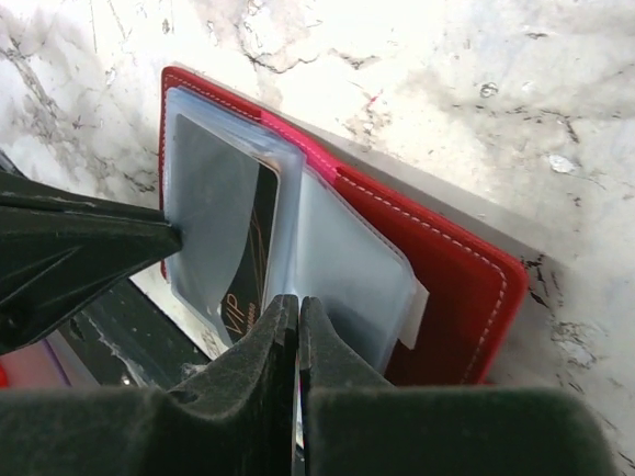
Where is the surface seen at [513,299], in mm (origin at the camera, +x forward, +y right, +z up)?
(112, 46, -15)

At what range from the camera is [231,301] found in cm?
17.9

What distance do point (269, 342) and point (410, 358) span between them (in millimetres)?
53

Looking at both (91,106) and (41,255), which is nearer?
(41,255)

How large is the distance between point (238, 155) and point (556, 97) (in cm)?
9.4

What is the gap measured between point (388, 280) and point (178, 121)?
102 millimetres

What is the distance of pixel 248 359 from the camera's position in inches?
3.59

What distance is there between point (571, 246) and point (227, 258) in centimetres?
11.3

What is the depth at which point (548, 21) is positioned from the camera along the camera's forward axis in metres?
0.10

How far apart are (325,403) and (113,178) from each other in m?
0.26

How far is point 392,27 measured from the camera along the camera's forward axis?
0.403 feet

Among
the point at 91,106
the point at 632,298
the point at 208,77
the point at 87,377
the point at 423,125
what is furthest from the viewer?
the point at 87,377

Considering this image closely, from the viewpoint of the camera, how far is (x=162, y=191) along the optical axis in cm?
19.7

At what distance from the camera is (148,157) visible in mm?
226

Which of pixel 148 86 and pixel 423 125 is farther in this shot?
pixel 148 86

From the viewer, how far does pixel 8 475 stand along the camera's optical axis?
0.098ft

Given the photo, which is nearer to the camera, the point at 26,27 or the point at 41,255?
the point at 41,255

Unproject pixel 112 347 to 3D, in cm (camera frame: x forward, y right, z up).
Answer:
(32.5, -14.1, -7.5)

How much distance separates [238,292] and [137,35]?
0.12 meters

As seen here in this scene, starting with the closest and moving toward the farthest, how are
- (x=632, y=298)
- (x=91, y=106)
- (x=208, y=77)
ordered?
(x=632, y=298) < (x=208, y=77) < (x=91, y=106)

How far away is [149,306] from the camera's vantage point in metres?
0.27

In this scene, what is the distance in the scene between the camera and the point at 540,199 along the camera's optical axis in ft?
0.36

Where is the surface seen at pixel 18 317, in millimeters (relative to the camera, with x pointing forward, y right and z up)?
(188, -120, -32)
